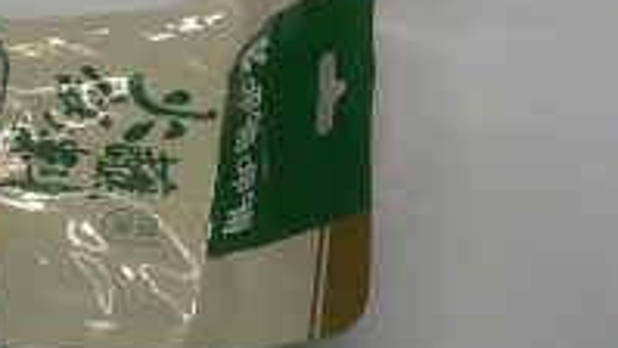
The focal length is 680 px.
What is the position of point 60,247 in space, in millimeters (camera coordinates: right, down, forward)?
(-65, 19, 172)

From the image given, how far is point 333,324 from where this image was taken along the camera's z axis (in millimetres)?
131

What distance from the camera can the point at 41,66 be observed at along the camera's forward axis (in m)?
0.202

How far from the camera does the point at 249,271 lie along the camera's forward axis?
0.506ft

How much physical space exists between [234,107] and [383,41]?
0.055 m

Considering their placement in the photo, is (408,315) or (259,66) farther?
(259,66)

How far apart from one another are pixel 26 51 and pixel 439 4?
130 mm

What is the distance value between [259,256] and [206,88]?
2.68 inches

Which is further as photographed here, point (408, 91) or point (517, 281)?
point (408, 91)

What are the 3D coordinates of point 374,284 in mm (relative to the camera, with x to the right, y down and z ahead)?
(16, 27, 163)

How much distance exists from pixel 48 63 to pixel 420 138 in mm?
112

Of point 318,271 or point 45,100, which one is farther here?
point 45,100

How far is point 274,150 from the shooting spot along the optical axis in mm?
170

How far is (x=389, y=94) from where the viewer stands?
0.201 metres

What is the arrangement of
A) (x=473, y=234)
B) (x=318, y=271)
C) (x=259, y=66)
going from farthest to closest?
(x=259, y=66) > (x=473, y=234) > (x=318, y=271)

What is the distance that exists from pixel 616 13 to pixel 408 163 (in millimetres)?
85

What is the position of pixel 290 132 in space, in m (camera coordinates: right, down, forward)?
(-0.005, -0.010, 0.169)

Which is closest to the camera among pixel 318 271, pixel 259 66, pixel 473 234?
pixel 318 271

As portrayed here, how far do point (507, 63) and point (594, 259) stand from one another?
0.224 feet

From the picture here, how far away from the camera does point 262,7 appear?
208 mm

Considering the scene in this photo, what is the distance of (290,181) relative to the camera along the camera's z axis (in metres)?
0.161

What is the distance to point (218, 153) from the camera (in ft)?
0.612

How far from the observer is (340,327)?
0.130 metres
